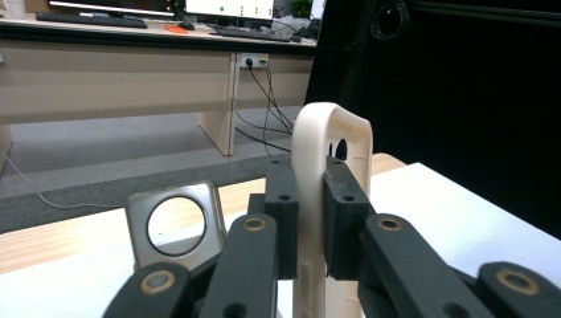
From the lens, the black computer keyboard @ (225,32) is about 161.3 cm away.
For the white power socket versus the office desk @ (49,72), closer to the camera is the office desk.
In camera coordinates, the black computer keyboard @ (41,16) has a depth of 125.8 cm.
